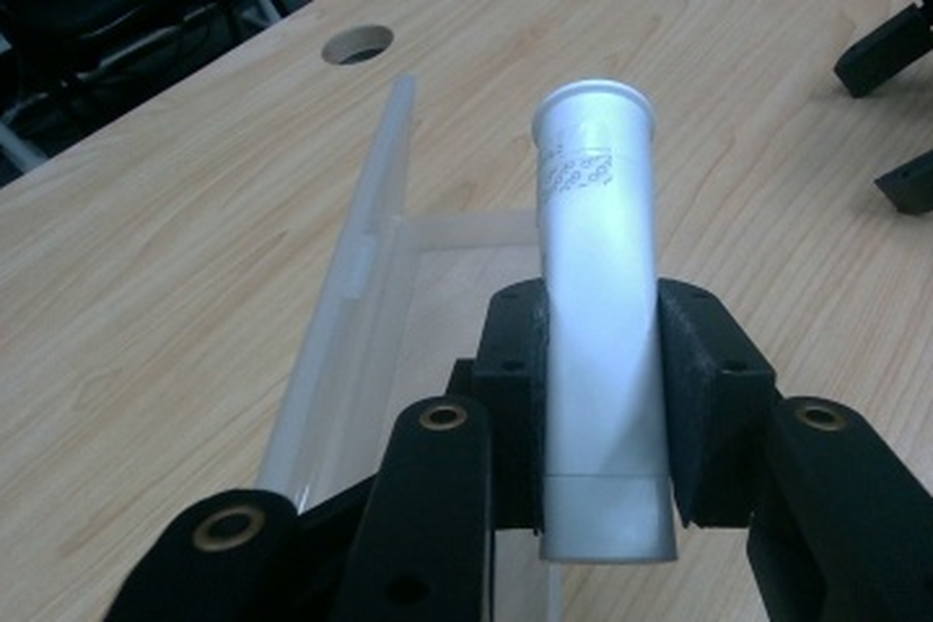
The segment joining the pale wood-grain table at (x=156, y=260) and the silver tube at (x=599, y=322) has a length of 27.1cm.
